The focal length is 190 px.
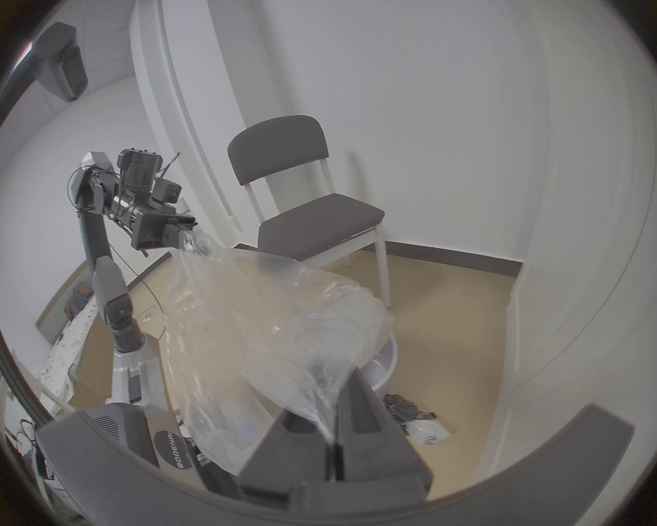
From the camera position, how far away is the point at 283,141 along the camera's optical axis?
0.635 metres

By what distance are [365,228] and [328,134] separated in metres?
0.616

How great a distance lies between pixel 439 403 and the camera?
0.427m

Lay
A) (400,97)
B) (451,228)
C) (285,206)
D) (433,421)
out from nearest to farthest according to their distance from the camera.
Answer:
1. (433,421)
2. (400,97)
3. (451,228)
4. (285,206)

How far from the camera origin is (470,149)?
50.7 cm

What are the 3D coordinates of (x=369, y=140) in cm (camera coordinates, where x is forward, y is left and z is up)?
(71.2, -17.9, 53.6)

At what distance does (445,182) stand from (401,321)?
0.595 metres

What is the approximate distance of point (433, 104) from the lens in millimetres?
483

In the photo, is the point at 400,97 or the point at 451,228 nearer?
the point at 400,97

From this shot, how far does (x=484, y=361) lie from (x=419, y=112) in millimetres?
917

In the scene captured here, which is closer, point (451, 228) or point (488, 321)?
point (488, 321)

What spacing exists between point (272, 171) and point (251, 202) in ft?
0.507

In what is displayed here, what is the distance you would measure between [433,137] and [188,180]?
1.531 m

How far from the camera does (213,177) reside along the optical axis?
1.130 meters

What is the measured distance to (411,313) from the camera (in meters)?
0.716

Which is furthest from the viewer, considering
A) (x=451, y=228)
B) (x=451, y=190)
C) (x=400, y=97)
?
(x=451, y=228)

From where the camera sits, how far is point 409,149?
64.6 cm

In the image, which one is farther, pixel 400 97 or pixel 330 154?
pixel 330 154

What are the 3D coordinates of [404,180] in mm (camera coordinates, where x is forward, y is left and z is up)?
(739, -334, 362)

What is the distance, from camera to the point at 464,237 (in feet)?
2.372

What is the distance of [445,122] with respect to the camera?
0.499 metres

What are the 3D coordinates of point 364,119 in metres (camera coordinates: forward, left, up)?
(0.661, -0.151, 0.610)

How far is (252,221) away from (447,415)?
1.396m
